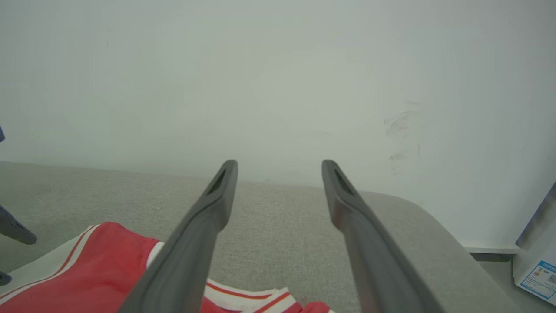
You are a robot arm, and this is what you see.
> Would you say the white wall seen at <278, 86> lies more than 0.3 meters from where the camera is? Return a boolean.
True
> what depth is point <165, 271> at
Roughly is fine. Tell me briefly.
0.06 meters from the camera.
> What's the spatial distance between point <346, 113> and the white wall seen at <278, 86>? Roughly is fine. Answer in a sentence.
That's roughly 0.18 meters.
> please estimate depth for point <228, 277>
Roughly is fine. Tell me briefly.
0.23 meters from the camera.
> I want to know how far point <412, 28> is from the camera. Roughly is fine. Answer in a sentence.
It's 0.46 meters away.
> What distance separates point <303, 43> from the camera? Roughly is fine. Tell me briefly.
0.48 meters or so.
